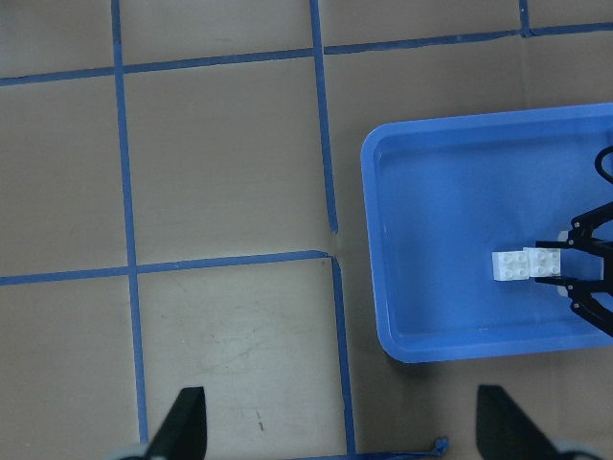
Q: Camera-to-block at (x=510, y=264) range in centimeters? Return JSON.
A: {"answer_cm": 49.7}
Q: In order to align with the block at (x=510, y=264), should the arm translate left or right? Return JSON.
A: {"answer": "right"}
